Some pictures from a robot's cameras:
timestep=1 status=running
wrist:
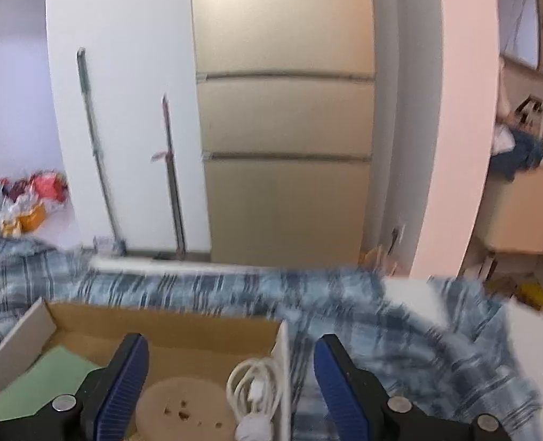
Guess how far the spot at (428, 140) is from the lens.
42.4 in
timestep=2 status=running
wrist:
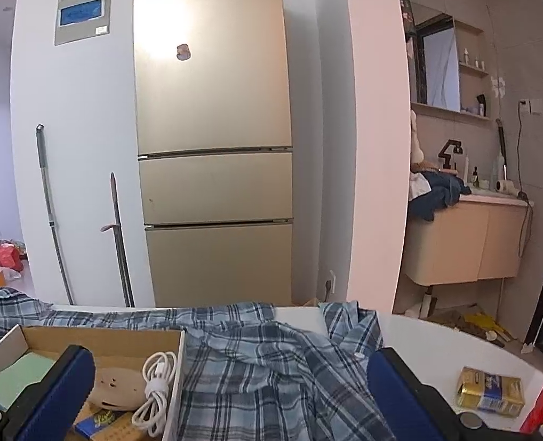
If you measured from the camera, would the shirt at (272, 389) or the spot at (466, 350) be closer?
the shirt at (272, 389)
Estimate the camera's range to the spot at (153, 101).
39.4 in
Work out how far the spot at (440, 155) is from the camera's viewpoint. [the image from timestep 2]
64.0 in
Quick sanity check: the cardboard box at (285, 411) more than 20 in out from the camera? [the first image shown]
nope
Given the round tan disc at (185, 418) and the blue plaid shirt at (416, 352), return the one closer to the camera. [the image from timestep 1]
the round tan disc
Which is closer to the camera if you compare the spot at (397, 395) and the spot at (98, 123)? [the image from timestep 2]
the spot at (397, 395)
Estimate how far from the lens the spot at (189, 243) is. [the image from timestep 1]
67.3 in
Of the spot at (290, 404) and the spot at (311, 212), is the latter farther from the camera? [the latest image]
yep
